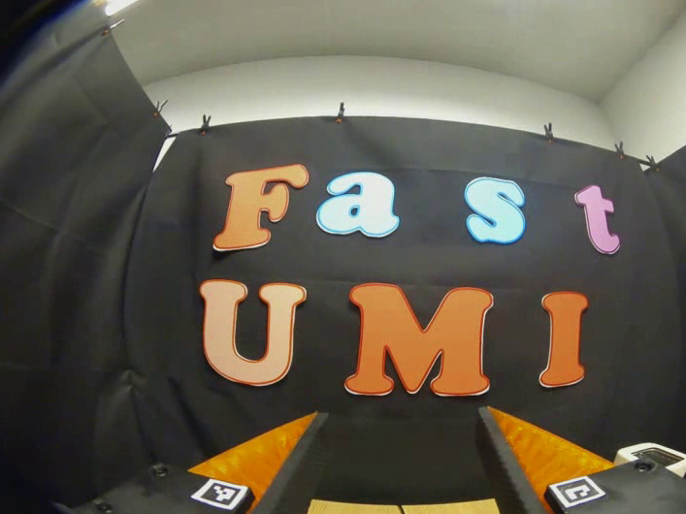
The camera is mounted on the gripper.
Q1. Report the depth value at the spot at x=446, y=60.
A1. Approximately 220.2 centimetres.

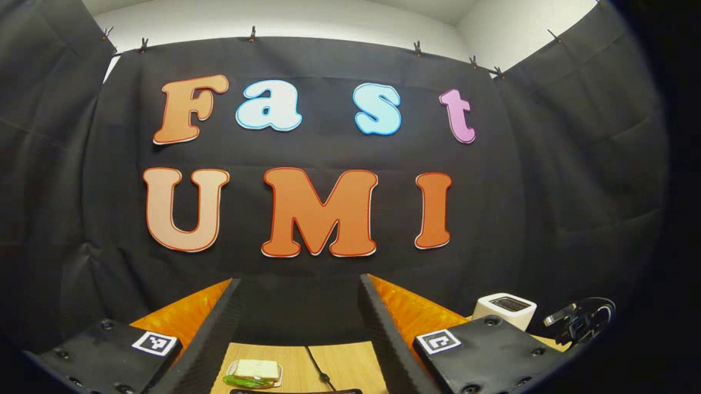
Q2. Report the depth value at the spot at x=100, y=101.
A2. Approximately 58.1 centimetres.

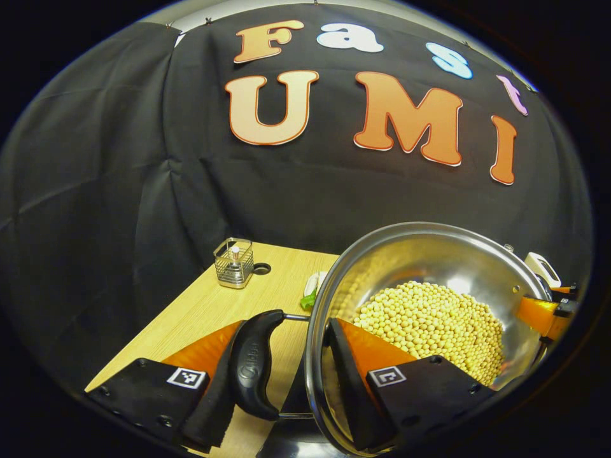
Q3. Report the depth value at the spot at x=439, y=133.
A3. Approximately 46.3 centimetres.

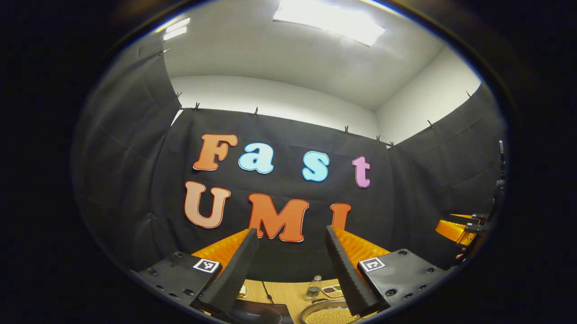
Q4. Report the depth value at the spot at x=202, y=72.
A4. Approximately 232.8 centimetres.

